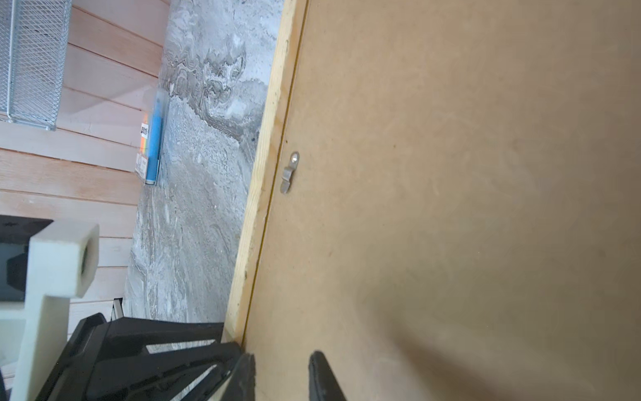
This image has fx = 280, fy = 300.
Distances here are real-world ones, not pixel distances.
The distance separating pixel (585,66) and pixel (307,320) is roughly 13 cm.
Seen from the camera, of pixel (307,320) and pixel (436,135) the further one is pixel (307,320).
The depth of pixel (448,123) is 10 cm.
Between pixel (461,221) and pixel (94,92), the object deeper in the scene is pixel (94,92).
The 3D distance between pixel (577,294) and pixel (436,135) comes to 6 cm.
